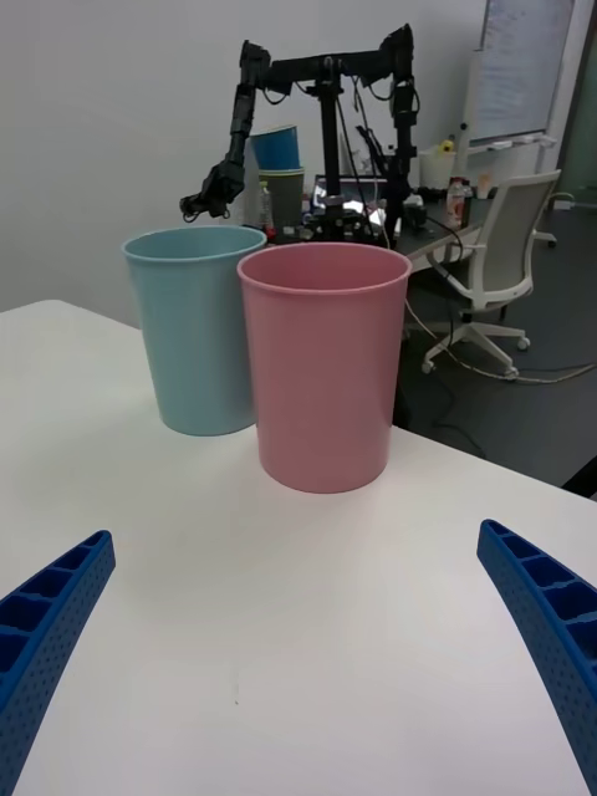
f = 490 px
<question>Looking at this picture, how long is the pink bin at <323, 367>? Give it in cm.</question>
<answer>about 26.7 cm</answer>
<question>Can I get the width of the pink bin at <323, 367>? Give it in cm.</question>
<answer>about 14.1 cm</answer>
<question>Depth comparison between the light blue bin at <192, 330> and the pink bin at <323, 367>: which is farther?</question>
<answer>the light blue bin</answer>
